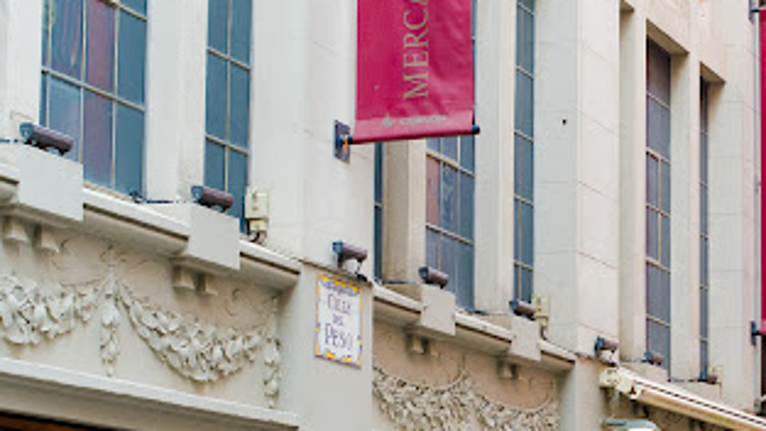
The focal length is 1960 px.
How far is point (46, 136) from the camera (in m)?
9.039
